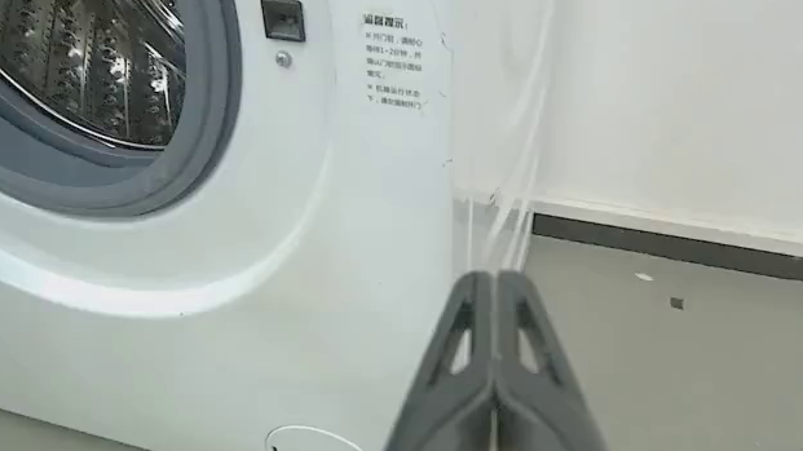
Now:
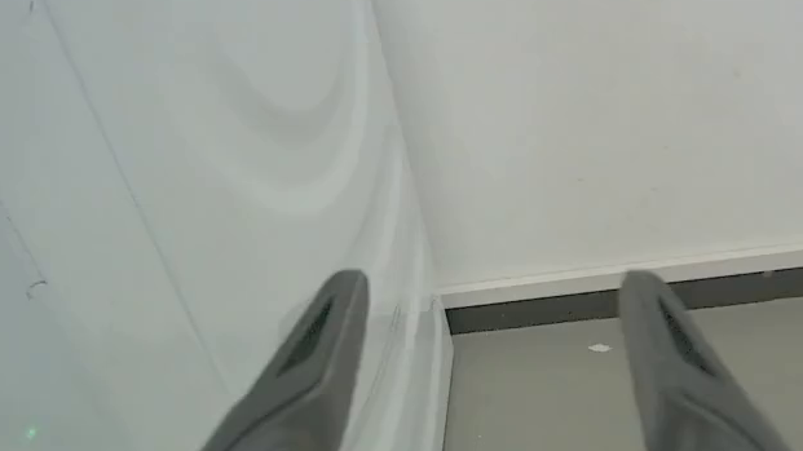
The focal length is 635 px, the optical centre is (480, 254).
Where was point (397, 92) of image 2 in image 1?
[555, 33]
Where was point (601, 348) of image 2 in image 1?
[645, 277]
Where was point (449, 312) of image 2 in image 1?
[536, 215]
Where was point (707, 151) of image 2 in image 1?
[784, 150]
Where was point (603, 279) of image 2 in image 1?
[658, 224]
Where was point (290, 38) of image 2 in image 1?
[528, 5]
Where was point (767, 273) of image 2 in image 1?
[797, 259]
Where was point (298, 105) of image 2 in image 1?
[521, 54]
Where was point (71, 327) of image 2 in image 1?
[450, 184]
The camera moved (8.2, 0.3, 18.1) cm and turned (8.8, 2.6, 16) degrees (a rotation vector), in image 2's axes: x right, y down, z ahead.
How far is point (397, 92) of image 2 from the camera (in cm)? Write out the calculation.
Same point in image 1: (555, 33)
Lens distortion: small
Without the rotation = (555, 33) rotated by (-8.8, -2.6, -16) degrees = (476, 129)
Parallax in x = 476 - 397 = 79 px
Pixels from centre = 476 - 480 = -4 px
Depth = (focal length · move right - pixels from centre · move ahead) / parallax = (635 · 8.2 - (-4) · 18.1) / 79 = (5207 - (-72.4)) / 79 = 5279.4 / 79 = 66.8 cm
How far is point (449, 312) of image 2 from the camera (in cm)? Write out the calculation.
Same point in image 1: (536, 215)
Lens distortion: small
Without the rotation = (536, 215) rotated by (-8.8, -2.6, -16) degrees = (508, 302)
Parallax in x = 508 - 449 = 59 px
Pixels from centre = 508 - 480 = 28 px
Depth = (focal length · move right - pixels from centre · move ahead) / parallax = (635 · 8.2 - 28 · 18.1) / 59 = (5207 - 506.8) / 59 = 4700.2 / 59 = 79.7 cm
